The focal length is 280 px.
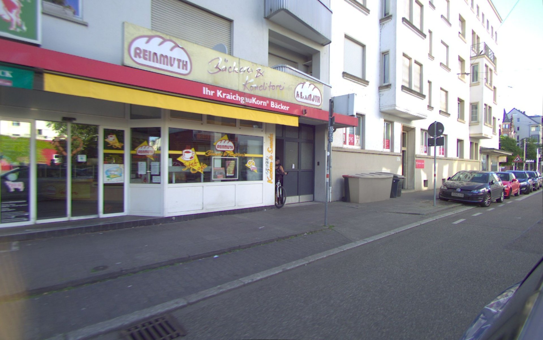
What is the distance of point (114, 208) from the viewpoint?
7.10m

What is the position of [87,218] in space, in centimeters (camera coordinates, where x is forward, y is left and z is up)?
(648, 417, -114)

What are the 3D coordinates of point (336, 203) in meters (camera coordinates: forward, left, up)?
(10.47, -2.58, -1.30)

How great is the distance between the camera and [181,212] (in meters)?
7.25

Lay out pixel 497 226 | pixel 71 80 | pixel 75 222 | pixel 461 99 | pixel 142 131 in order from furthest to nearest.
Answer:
pixel 461 99
pixel 142 131
pixel 497 226
pixel 75 222
pixel 71 80

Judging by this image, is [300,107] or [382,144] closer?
[300,107]

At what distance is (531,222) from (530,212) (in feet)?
7.70

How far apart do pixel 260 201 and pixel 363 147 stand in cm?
623

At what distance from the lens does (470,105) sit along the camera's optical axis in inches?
934

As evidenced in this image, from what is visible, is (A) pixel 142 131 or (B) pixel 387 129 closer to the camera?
(A) pixel 142 131

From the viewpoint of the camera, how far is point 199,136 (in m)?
11.2

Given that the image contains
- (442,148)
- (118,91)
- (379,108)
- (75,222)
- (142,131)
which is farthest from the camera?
(442,148)

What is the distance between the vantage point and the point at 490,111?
24.5 meters

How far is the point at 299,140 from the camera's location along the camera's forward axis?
424 inches

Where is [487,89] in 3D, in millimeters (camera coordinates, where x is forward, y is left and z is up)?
(23720, -18604, 6250)

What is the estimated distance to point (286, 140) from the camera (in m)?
10.4

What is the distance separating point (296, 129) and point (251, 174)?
115 inches

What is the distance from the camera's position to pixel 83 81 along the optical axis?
193 inches

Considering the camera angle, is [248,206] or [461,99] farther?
[461,99]

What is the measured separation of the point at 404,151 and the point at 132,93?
51.6 feet

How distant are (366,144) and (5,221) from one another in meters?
12.5

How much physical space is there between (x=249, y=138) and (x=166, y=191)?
3765 mm

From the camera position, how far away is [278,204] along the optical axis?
956 cm
